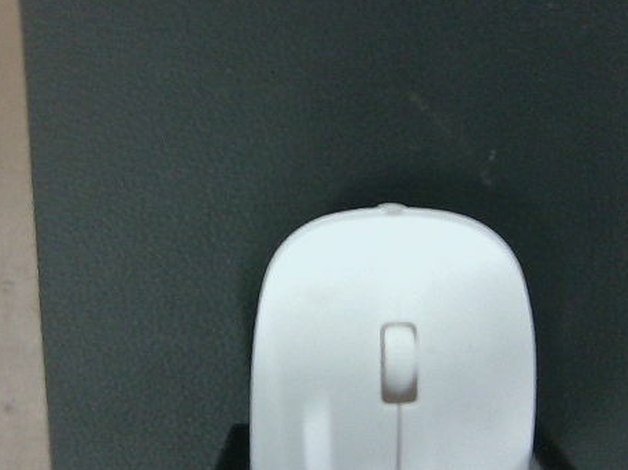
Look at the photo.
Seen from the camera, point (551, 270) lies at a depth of 5.8in.
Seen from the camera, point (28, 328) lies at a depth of 5.9in.
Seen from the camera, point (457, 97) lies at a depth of 5.4in.
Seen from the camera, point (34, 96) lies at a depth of 5.4in.
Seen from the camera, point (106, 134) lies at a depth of 5.5in.
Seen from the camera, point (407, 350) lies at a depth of 5.2in.
